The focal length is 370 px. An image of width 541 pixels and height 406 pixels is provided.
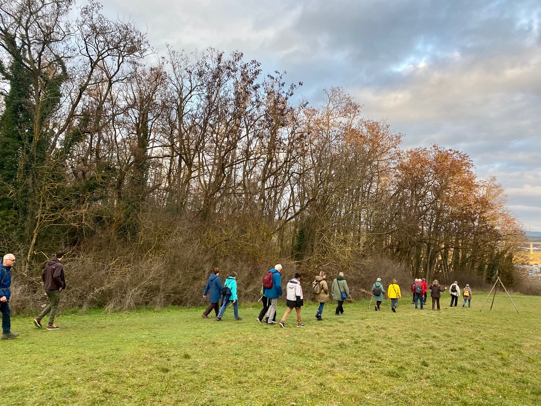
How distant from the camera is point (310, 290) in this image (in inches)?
894

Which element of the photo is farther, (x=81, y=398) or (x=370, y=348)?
(x=370, y=348)

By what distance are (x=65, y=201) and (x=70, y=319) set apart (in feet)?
21.4

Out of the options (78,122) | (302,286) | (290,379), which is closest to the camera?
(290,379)

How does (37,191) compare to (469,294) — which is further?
(469,294)

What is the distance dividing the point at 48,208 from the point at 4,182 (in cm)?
212

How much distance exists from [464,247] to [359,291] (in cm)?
2261

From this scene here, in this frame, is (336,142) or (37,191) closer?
(37,191)

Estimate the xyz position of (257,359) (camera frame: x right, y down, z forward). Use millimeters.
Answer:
(-244, 3013, 7109)

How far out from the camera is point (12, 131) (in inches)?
628

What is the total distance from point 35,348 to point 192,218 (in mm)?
14678

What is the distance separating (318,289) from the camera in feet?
43.3

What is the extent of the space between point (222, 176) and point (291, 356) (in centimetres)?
1816

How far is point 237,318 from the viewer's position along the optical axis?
500 inches

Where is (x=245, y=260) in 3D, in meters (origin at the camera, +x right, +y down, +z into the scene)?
(-1.44, 3.34, 21.34)

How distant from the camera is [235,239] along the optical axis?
2159cm

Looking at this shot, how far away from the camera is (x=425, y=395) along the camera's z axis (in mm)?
5480

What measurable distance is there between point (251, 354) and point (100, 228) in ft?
45.8

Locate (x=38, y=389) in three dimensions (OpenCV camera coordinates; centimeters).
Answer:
(-319, 257, 508)

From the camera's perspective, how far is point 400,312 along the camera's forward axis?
690 inches

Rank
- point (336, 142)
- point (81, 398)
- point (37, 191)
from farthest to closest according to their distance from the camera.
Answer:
1. point (336, 142)
2. point (37, 191)
3. point (81, 398)

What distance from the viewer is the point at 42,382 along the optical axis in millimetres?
5355

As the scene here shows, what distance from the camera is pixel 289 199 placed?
98.0 ft
